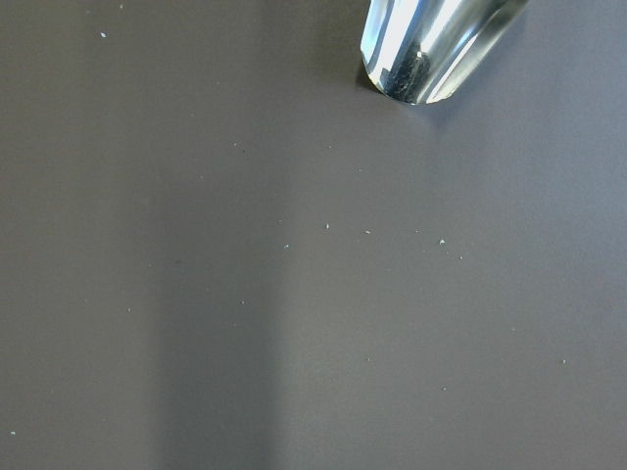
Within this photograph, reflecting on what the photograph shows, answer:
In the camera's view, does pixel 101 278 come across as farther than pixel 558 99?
Yes

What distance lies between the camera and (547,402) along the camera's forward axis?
0.32 meters

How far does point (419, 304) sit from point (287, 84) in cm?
17.9

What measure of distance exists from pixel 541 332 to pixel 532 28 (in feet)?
0.68

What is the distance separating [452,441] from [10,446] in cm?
32.9

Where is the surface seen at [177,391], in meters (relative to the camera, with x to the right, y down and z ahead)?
(-0.100, 0.115, 0.331)

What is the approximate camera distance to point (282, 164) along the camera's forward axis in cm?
31.7

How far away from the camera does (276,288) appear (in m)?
0.32

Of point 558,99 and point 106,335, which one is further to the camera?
point 106,335

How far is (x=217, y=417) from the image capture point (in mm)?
331

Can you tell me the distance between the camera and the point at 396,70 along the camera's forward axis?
0.30 meters

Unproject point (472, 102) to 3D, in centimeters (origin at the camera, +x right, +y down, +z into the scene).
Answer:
(10.8, -9.0, 30.9)

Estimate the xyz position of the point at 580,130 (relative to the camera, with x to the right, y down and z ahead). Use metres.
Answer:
(0.180, -0.070, 0.307)

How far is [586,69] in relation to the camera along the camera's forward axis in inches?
11.97

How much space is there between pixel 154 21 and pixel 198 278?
7.17 inches

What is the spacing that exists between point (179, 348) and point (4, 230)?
0.15 m

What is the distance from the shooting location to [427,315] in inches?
12.60

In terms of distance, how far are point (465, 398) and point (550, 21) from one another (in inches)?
10.46

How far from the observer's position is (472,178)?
312mm

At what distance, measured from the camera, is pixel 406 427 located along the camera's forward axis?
32.6 cm
